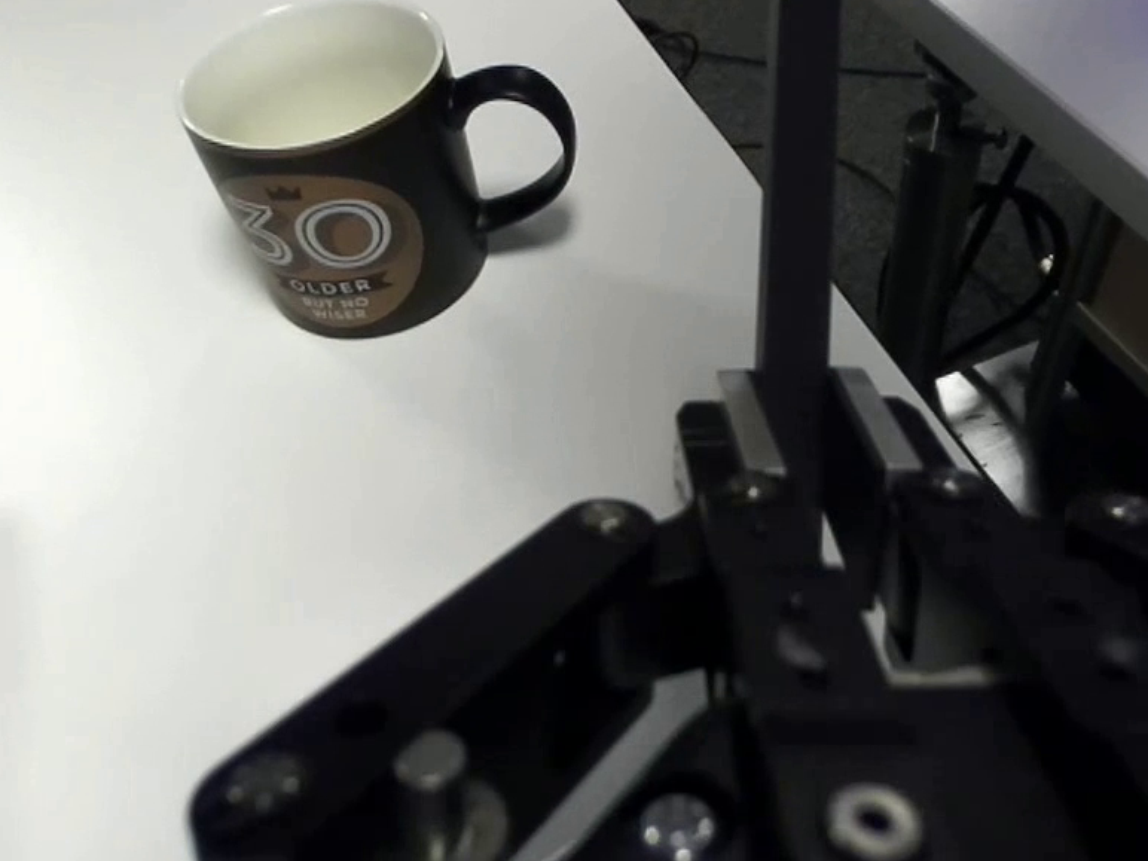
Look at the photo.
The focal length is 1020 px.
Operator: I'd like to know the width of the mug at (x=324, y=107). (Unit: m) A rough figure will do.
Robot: 0.11 metres
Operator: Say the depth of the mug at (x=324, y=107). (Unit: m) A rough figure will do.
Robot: 0.38 metres
